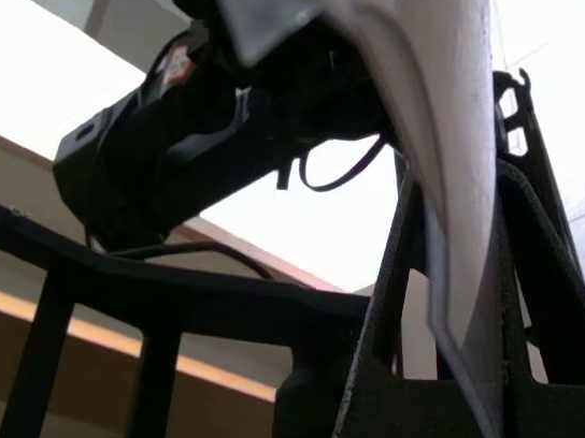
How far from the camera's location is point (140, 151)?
0.617 m

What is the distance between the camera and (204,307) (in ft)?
0.980

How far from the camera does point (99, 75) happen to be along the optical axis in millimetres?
1402

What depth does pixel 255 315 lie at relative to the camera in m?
0.303

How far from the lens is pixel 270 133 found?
1.859 feet

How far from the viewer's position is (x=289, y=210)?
5.212 ft

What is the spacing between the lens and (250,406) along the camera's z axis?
1564mm

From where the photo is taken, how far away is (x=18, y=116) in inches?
49.00

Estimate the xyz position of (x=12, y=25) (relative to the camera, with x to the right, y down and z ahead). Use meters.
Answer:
(-0.486, -0.345, 1.326)

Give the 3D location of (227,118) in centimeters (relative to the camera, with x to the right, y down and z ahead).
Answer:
(-4.9, -8.1, 57.9)

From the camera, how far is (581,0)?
6.155 feet
